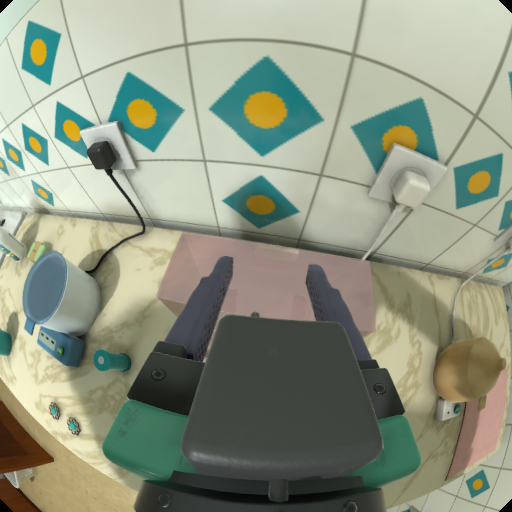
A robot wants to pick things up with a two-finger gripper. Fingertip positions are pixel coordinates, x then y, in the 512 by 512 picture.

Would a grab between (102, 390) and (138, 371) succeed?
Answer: No

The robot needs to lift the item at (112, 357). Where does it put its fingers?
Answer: [[112, 345], [113, 378]]

